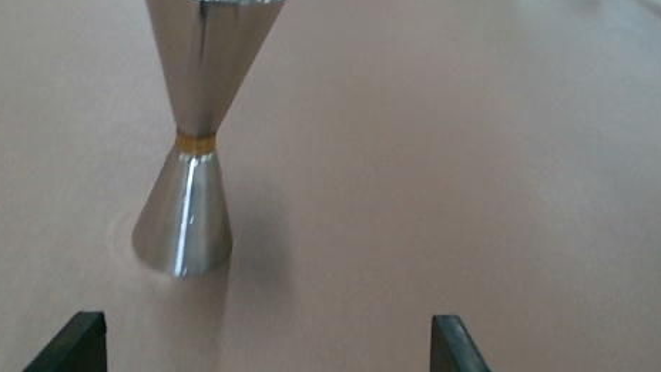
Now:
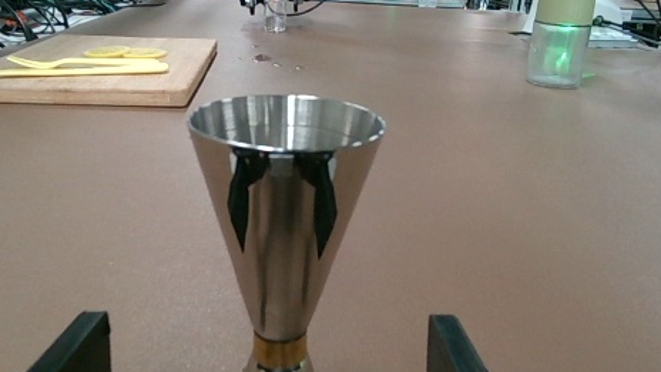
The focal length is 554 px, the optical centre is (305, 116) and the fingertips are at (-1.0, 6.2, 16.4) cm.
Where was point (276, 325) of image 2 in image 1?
[193, 121]
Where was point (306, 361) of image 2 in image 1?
[214, 154]
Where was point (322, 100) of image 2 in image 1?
out of view
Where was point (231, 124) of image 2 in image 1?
out of view
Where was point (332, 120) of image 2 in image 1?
out of view
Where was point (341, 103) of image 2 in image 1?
out of view
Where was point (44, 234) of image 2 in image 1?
[0, 34]
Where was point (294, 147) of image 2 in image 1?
out of view
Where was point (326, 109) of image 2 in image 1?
out of view
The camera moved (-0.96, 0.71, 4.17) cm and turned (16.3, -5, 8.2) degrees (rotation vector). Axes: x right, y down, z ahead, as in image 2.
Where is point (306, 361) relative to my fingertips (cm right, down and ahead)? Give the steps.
Match in image 1: (214, 154)
Lens distortion: small
With the camera's turn undone = (214, 154) rotated by (-16.3, 5, -8.2) degrees = (277, 329)
Disparity in y = 329 - 361 = -32 px
Pixels from centre = 329 - 116 = 213 px
Depth = (focal length * move down - pixels from centre * move ahead) / disparity = (554 * 0.71 - 213 * 4.17) / (-32) = (393.34 - 888.21) / (-32) = -494.87 / (-32) = 15.5 cm
Right of the camera = (x - centre x) * depth / focal length = (306 - 305) * 15.5 / 554 = 0.0 cm
Down from the camera = (y - centre y) * depth / focal length = (361 - 116) * 15.5 / 554 = 6.9 cm
Offset = (right, down, depth) - fingertips = (0.0, 6.9, 15.5) - (-1.0, 6.2, 16.4) = (1.0, 0.7, -0.9) cm
Between the fingers? yes
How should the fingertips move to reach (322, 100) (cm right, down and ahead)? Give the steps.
Match in image 1: out of view, so can't triangulate
Estimated depth ~ 15.2 cm
Right of the camera = (x - centre x) * depth / focal length = (322 - 305) * 15.2 / 554 = 0.5 cm
Down from the camera = (y - centre y) * depth / focal length = (100 - 116) * 15.2 / 554 = -0.4 cm
Offset = (right, down, depth) - fingertips = (0.5, -0.4, 15.2) - (-1.0, 6.2, 16.4) = (1.5, -6.6, -1.2) cm
Between the fingers? no
